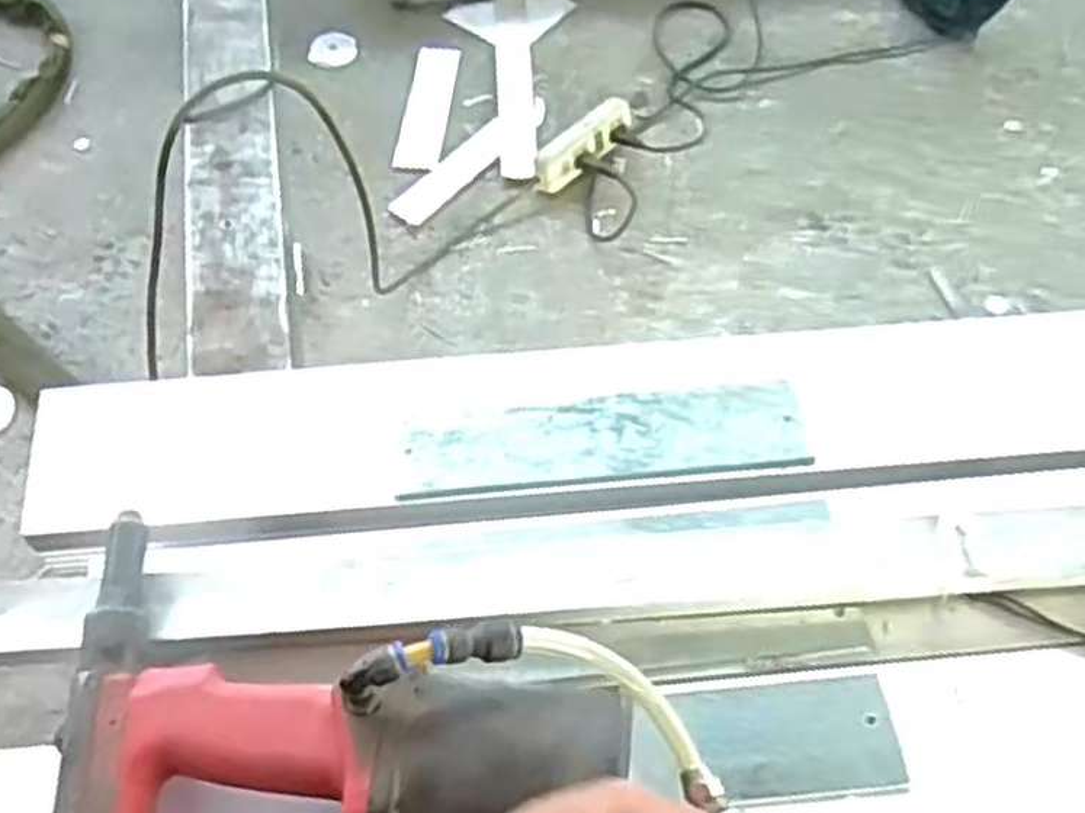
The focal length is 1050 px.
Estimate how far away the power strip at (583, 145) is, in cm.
143.5
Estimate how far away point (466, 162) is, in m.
1.457
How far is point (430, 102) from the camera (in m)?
1.520
